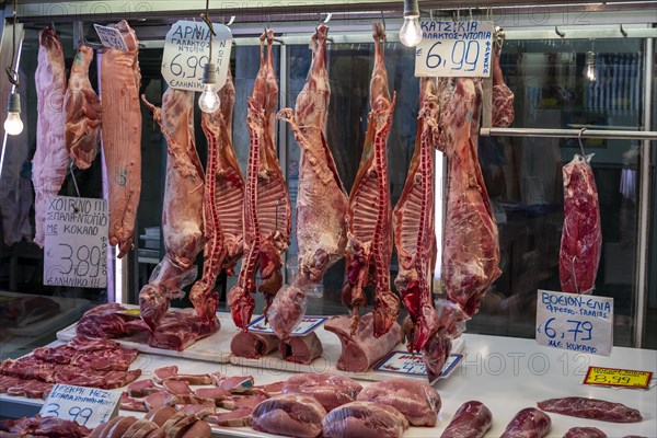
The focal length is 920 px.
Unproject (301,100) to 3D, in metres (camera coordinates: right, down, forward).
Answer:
(-0.13, -0.56, 4.36)

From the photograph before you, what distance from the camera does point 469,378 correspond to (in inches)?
182

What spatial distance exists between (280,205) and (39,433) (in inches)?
59.4

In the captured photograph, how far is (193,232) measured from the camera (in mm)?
4680

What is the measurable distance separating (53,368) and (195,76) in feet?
5.39

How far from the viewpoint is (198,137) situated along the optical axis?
6.06 m

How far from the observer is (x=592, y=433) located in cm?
379

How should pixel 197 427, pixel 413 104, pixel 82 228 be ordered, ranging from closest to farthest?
pixel 197 427 < pixel 82 228 < pixel 413 104

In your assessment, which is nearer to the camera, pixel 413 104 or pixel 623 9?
pixel 623 9

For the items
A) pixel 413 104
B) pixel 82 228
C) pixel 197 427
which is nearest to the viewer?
pixel 197 427

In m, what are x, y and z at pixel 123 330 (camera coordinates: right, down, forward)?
(-1.15, 0.62, 5.16)

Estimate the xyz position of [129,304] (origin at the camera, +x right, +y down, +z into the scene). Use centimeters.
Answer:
(-125, 54, 581)

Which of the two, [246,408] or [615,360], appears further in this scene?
[615,360]

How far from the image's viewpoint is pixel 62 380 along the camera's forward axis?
14.6ft

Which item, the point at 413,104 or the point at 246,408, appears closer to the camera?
the point at 246,408

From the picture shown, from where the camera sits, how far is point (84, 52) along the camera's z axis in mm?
4746

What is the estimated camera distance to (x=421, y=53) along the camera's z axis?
3979 mm

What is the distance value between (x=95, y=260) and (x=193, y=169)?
67 cm

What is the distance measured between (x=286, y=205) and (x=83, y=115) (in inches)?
46.3

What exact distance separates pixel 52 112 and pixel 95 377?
1.41 m

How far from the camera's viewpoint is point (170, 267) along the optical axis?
187 inches

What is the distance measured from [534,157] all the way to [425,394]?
7.66 feet

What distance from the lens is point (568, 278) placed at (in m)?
4.14
